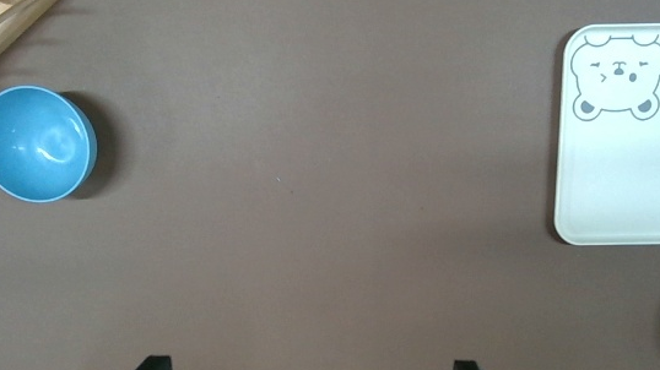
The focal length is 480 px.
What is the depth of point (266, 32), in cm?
57.2
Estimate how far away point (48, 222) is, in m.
0.618
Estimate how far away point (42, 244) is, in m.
0.623
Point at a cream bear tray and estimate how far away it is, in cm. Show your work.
Pixel: (647, 91)
Opposite edges: (643, 25), (643, 243)
Size in pixels = 243 - 25 = 218 px
True size: about 26.7 cm
Depth = focal length * true size / size in pixels = 480 * 26.7 / 218 = 58.8 cm
